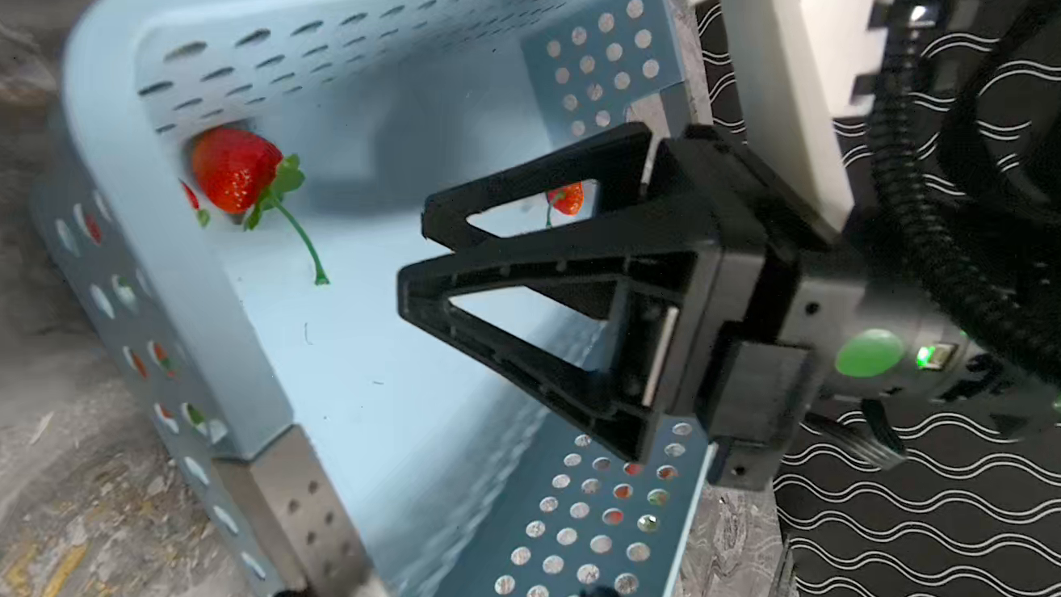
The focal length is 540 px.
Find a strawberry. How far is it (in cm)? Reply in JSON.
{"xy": [245, 174], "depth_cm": 16.5}
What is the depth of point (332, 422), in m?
0.20
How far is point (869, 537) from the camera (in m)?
0.68
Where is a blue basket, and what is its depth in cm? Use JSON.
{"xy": [508, 73], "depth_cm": 30.6}
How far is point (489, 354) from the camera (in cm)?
17.1
